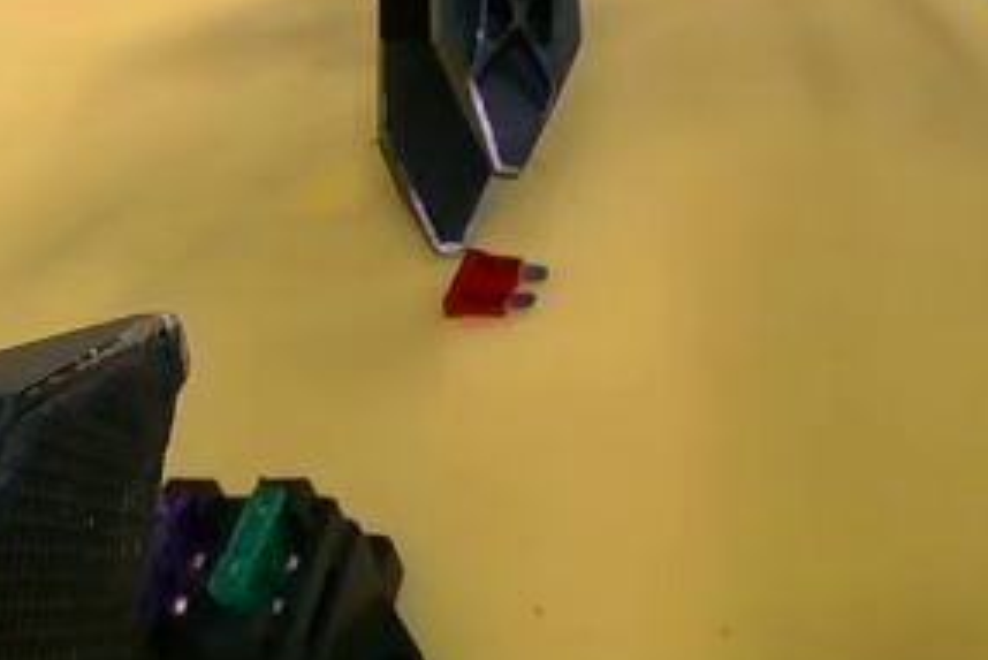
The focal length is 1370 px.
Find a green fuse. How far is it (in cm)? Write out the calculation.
Pixel: (253, 568)
Edges: (232, 611), (285, 498)
Apparent size = √((285 − 232)² + (611 − 498)²) = 125 px
Physical size ≈ 1.7 cm
Depth = focal length × physical size / apparent size = 1370 × 1.7 / 125 = 18.6 cm
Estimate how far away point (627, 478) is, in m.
0.227
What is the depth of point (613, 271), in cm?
27.3
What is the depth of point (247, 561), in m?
0.182
